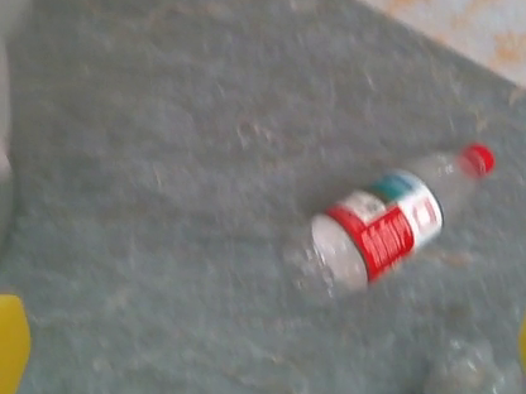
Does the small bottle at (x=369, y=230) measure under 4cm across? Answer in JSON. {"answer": false}
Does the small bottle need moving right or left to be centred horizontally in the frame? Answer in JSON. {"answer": "left"}
